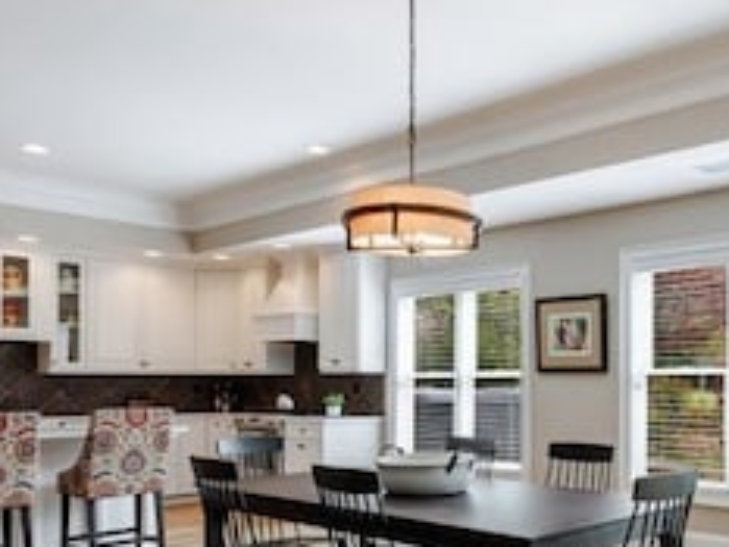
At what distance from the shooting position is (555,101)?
180 inches

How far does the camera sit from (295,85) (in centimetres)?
474

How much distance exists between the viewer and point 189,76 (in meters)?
4.72

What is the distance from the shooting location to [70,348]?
24.7 ft

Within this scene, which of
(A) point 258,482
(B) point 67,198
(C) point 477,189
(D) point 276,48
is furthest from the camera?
(B) point 67,198

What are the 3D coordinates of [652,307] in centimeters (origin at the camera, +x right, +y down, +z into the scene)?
(191, 22, 522)

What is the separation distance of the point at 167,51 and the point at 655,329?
3207mm

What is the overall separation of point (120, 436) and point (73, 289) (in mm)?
2686

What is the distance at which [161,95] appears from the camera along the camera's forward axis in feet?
16.6

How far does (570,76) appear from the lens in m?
4.28

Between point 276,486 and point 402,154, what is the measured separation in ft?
9.13

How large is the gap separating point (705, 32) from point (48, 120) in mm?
3907

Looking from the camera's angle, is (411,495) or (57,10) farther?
(57,10)

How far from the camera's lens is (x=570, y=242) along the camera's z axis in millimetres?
5690

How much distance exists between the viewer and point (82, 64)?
4.66 meters

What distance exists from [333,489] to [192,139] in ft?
11.9

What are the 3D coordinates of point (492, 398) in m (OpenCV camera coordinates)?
(1.01, 0.97, 6.30)

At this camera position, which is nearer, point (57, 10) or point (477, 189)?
point (57, 10)

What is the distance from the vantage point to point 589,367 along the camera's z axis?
17.9 feet

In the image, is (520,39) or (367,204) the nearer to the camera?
(367,204)

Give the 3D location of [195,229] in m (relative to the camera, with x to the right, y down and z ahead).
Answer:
(-1.40, -0.34, 7.94)

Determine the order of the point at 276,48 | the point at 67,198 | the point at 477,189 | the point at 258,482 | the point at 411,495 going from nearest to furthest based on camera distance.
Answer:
the point at 411,495 < the point at 258,482 < the point at 276,48 < the point at 477,189 < the point at 67,198

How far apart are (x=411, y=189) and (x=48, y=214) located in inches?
196
